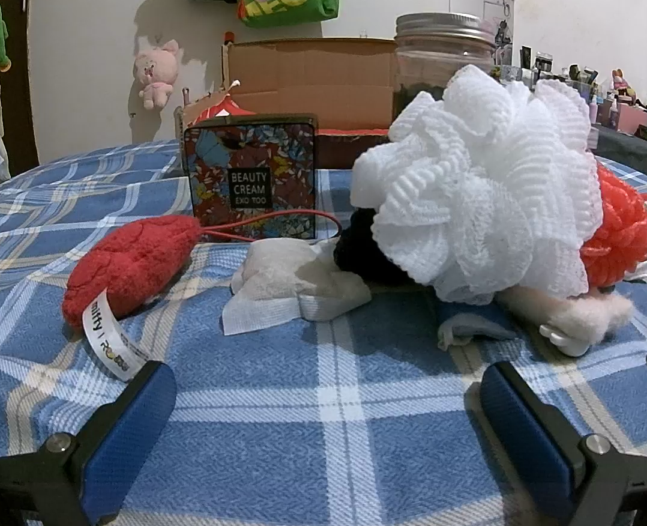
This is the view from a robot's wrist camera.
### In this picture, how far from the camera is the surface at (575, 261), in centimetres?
9.3

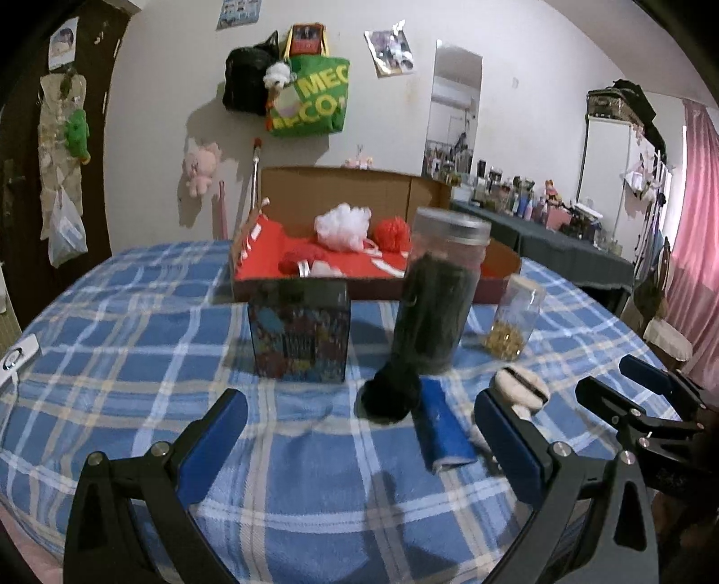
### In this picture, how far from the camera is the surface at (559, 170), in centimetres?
135.8

